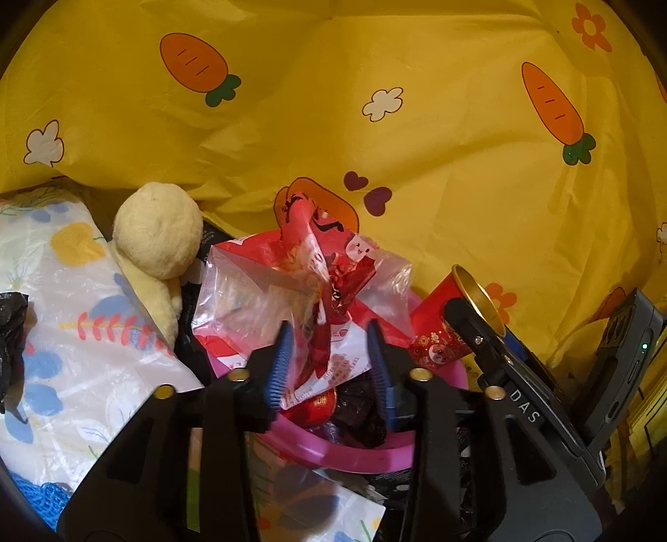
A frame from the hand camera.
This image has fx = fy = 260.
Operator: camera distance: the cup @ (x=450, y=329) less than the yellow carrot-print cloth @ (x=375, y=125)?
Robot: Yes.
